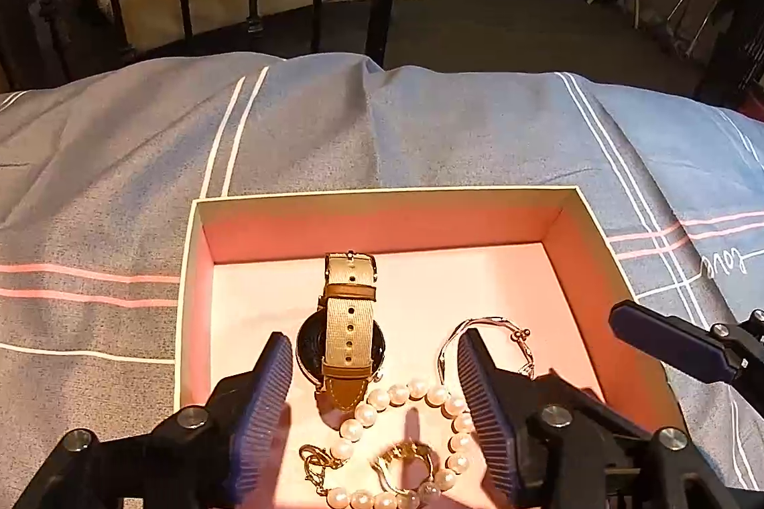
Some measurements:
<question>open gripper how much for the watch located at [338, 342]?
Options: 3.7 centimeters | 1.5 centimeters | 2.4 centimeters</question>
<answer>3.7 centimeters</answer>
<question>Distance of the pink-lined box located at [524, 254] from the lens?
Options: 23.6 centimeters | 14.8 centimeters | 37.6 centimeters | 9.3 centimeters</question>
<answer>23.6 centimeters</answer>
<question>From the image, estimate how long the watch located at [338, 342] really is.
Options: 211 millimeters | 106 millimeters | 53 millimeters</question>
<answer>53 millimeters</answer>
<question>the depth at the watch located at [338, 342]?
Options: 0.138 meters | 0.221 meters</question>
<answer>0.138 meters</answer>
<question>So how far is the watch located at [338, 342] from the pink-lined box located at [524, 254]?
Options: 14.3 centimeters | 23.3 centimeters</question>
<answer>14.3 centimeters</answer>
